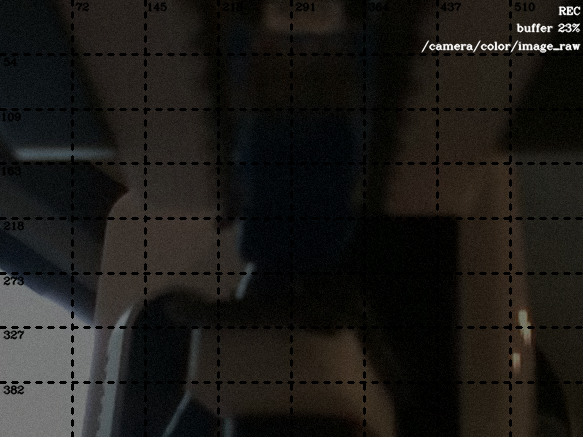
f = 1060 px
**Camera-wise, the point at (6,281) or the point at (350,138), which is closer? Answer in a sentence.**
Weighing the point at (6,281) against the point at (350,138) for camera distance, the nearer is the point at (350,138).

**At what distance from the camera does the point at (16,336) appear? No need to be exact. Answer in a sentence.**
The distance between the lens and the point at (16,336) is 2.3 m.

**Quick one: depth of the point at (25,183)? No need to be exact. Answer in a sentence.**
The camera is separated from the point at (25,183) by 2.2 m.

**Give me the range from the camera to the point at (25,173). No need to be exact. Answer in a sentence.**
The point at (25,173) has a depth from the camera of 2.2 m.

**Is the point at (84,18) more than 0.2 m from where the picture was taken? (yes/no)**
No.

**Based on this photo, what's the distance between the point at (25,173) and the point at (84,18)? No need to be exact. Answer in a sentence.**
In the real scene, the point at (25,173) and the point at (84,18) are separated by 2.1 m, point to point.

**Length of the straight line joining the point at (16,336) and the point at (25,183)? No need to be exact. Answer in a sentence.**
The straight-line distance between the point at (16,336) and the point at (25,183) is 0.3 m.

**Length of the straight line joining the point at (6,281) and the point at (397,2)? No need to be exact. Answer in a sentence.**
The distance of the point at (6,281) from the point at (397,2) is about 2.3 m.

